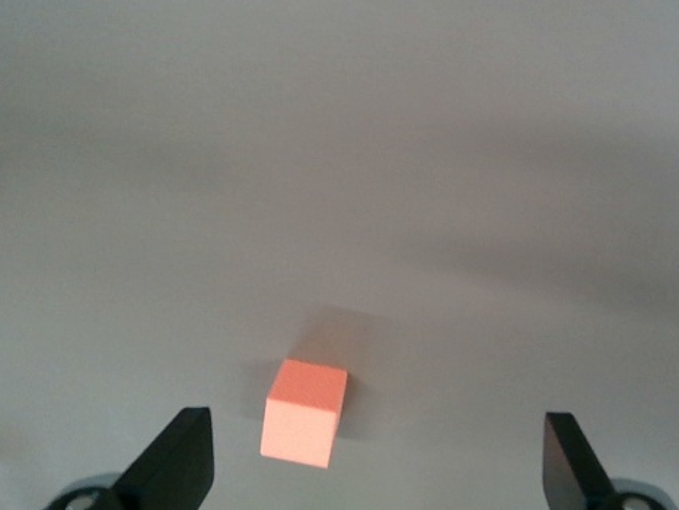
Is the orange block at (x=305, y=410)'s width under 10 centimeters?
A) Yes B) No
A
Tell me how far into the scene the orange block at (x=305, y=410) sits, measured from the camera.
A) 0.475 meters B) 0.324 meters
A
